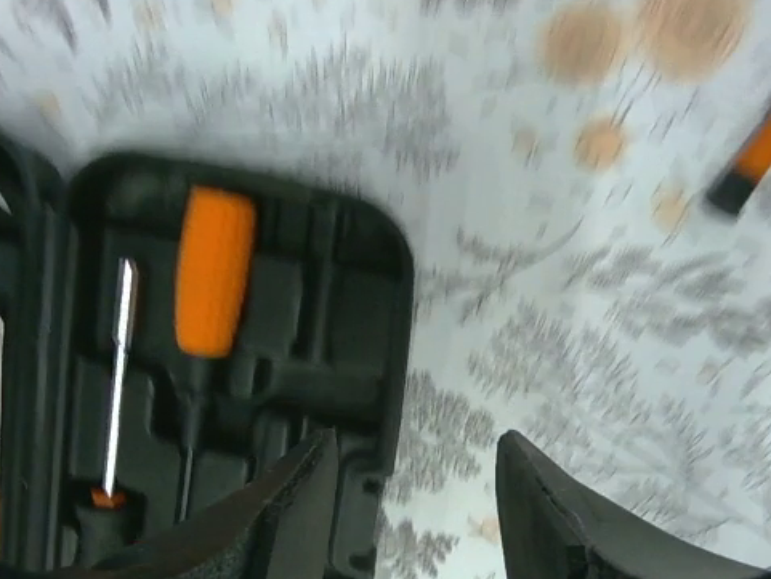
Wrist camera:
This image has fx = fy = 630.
To bring the tool in line with the tool case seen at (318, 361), nudge it left.
The lateral offset of the thin screwdriver seen at (108, 514) from the gripper fingertips is 13.0 cm left.
In the left-right direction, the black-and-orange screwdriver seen at (217, 236) is displaced from the claw by 7.6 cm left.
Along the gripper's pointing direction, the black-and-orange screwdriver seen at (217, 236) lies ahead of the fingertips by 10.9 cm.
In the gripper's forward direction, the gap from the tips to the thin screwdriver seen at (108, 514) measures 4.0 cm.
